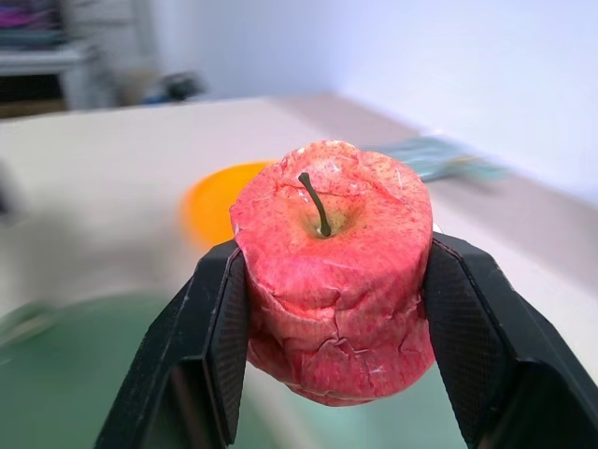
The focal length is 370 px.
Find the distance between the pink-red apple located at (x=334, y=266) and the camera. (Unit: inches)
Estimated at 3.1 in.

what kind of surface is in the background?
a pale, whitish tabletop

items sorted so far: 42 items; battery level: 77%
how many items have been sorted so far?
42 items have been sorted so far.

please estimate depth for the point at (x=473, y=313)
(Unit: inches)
Roughly 2.6 in.

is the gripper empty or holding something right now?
holding something

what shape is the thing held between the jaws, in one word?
round

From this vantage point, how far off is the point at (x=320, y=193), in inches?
Around 4.1 in.

